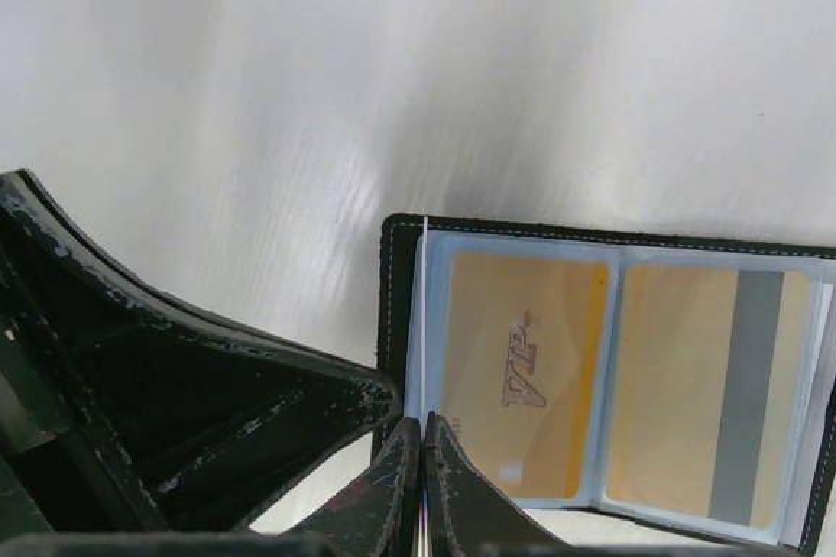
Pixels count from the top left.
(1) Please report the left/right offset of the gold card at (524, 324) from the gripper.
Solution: Right 3.1 centimetres.
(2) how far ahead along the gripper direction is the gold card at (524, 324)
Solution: 4.4 centimetres.
